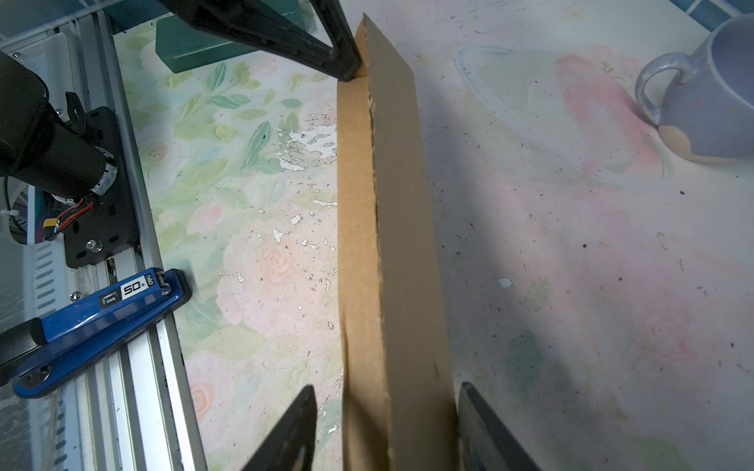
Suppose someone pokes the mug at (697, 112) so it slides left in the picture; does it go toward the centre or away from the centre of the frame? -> toward the centre
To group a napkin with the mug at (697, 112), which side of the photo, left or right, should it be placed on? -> right
